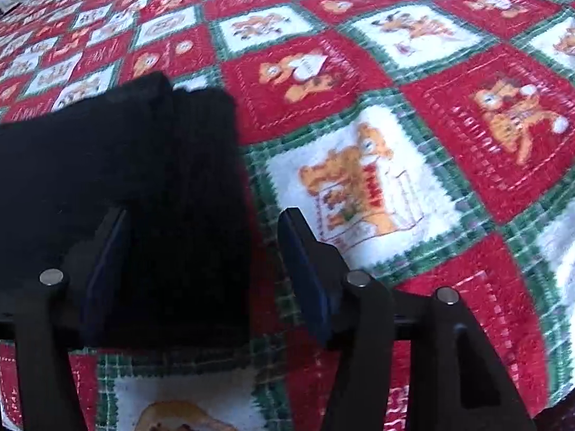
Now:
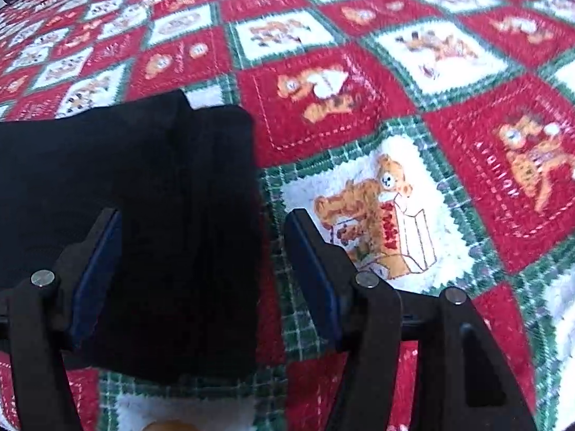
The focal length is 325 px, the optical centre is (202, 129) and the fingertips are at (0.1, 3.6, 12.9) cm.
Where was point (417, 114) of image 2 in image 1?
[394, 86]
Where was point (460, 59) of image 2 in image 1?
[435, 36]
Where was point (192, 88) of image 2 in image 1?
[178, 80]
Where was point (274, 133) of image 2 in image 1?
[258, 113]
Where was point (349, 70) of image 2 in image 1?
[327, 54]
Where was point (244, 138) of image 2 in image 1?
[228, 118]
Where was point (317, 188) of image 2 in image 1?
[301, 159]
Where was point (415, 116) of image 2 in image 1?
[392, 88]
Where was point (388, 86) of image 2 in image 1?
[365, 64]
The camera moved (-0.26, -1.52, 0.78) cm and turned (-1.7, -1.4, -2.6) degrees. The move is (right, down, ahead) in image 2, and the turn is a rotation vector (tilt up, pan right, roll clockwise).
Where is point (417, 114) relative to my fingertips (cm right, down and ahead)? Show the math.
Same point in image 1: (394, 86)
Lens distortion: too large to triangulate
Depth ~ 14.1 cm
Right of the camera ~ 11.1 cm
Down from the camera ~ -0.8 cm
From the fingertips = (right, down, depth) - fingertips = (11.1, -0.8, 14.1) - (0.1, 3.6, 12.9) = (11.0, -4.4, 1.2) cm
Between the fingers? no
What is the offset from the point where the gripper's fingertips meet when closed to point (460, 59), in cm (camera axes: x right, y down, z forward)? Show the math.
Same point in image 1: (435, 36)
Lens distortion: too large to triangulate
Depth ~ 15.4 cm
Right of the camera ~ 16.5 cm
Down from the camera ~ -4.4 cm
From the fingertips = (right, down, depth) - fingertips = (16.5, -4.4, 15.4) - (0.1, 3.6, 12.9) = (16.4, -8.0, 2.5) cm
Between the fingers? no
